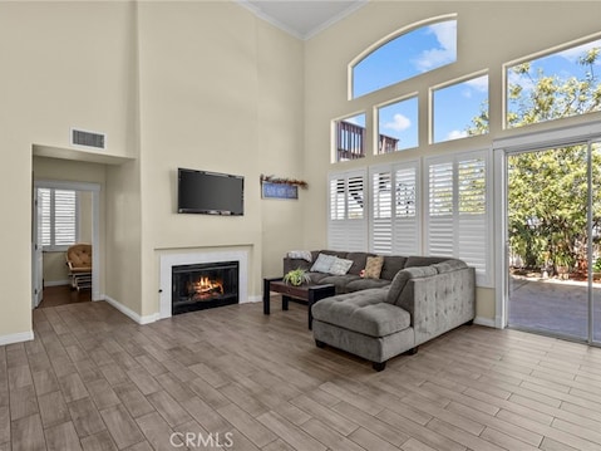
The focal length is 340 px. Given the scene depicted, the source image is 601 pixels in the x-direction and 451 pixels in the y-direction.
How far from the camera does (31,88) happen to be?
4.21 meters

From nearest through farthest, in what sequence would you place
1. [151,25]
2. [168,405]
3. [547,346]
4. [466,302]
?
[168,405], [547,346], [466,302], [151,25]

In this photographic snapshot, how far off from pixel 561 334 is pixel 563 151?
2.11m

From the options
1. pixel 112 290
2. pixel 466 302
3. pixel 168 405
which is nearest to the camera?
pixel 168 405

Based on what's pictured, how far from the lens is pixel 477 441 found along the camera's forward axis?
1984 millimetres

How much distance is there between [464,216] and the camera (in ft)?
14.4

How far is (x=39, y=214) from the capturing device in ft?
25.1

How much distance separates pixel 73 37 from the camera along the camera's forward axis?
4479 millimetres

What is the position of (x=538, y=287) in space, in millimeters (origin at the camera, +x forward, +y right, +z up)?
(4197, 3081, -793)

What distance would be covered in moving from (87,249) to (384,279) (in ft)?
21.1

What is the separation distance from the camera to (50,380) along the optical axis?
10.1 feet

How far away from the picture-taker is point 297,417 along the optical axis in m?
2.34

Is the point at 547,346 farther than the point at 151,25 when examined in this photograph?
No

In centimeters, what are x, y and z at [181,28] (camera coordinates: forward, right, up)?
(514, -169, 284)

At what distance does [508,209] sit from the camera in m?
4.13

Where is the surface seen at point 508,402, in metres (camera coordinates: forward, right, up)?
(2.39, 1.52, -1.29)

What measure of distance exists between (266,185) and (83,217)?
475 centimetres

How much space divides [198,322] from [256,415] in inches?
101

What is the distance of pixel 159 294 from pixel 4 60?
3.18 m

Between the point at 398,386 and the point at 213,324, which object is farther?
the point at 213,324

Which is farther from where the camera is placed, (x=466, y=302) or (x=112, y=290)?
(x=112, y=290)

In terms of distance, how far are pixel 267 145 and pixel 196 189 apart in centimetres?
171

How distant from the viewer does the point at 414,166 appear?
16.4ft
